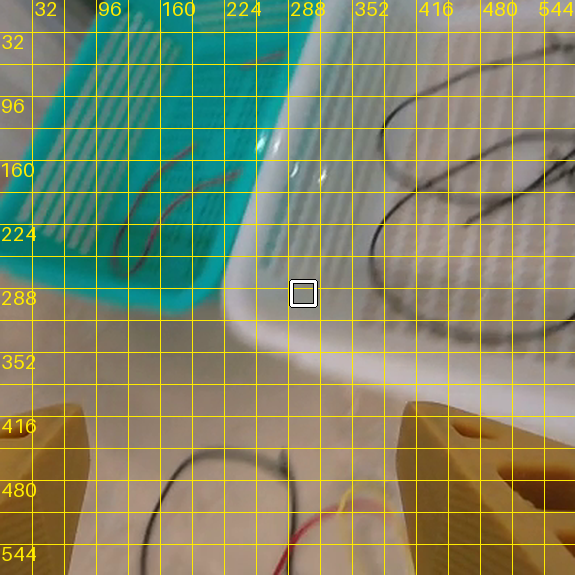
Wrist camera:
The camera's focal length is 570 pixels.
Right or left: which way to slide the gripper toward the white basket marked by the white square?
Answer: Right
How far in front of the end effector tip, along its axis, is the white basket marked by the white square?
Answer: 9.6 in
